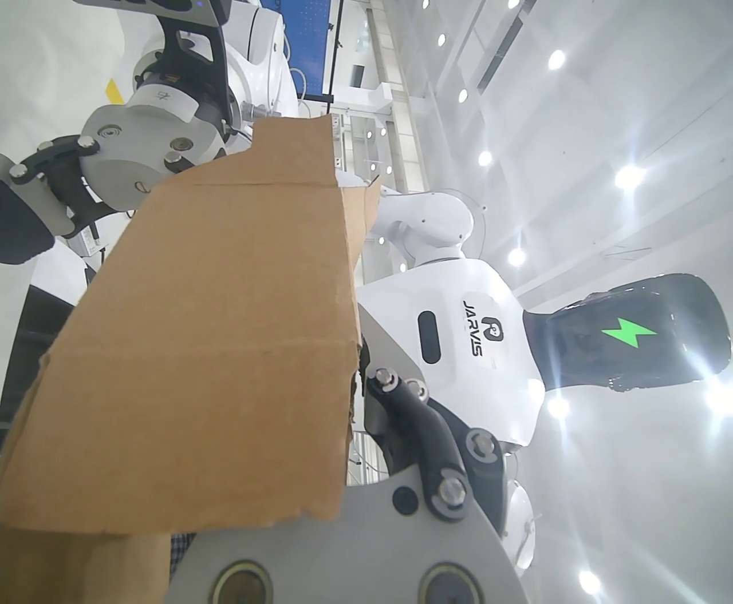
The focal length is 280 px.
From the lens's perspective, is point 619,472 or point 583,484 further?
point 583,484

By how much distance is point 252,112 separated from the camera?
0.198 m

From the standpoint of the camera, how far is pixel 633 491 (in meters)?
2.895

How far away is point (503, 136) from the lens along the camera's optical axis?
4.206 m

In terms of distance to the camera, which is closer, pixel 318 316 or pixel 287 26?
pixel 318 316

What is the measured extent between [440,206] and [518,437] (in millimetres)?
375

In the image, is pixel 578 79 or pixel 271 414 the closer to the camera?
pixel 271 414

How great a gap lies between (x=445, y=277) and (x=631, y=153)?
439.6 cm

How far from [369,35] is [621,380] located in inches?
311.12

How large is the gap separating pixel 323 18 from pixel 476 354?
313.7cm

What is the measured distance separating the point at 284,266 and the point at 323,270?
0.44 inches

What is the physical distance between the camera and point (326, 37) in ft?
7.579

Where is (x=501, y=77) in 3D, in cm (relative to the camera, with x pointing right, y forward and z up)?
(237.2, 403.6, 359.9)

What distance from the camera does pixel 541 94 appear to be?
11.899 feet

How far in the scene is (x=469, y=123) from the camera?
4703mm

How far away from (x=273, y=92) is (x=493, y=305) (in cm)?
33.9

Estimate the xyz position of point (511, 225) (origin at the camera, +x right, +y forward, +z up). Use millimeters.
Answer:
(2592, 4336, 1318)

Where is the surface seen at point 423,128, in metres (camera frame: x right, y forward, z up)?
(1.500, 5.495, 3.673)

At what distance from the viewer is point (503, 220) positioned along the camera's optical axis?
443.5 centimetres

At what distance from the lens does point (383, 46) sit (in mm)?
5722

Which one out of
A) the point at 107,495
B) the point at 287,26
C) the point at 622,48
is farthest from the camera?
the point at 622,48

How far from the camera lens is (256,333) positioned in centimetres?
6.5

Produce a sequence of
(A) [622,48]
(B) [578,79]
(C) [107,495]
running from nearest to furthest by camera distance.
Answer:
(C) [107,495], (A) [622,48], (B) [578,79]
